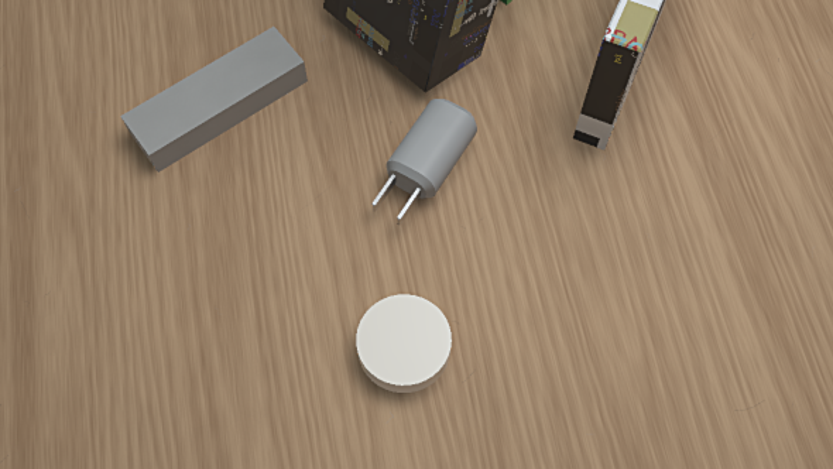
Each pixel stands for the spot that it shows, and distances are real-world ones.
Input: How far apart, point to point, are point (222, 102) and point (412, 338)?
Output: 13.9cm
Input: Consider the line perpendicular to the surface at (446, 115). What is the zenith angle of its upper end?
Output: 0°
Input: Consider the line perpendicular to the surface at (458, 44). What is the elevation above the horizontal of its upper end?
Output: 0°
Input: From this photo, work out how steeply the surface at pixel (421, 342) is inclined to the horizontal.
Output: 0°
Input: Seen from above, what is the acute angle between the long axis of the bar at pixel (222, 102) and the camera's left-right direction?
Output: 37°
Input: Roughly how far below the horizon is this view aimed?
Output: 65°
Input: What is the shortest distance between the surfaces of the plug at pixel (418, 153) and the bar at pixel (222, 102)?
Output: 5.9cm
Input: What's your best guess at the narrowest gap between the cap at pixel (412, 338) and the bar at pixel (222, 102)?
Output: 11.4cm
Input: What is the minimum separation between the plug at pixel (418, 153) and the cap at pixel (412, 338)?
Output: 3.4cm
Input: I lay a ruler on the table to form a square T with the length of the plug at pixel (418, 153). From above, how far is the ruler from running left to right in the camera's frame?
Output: 31°
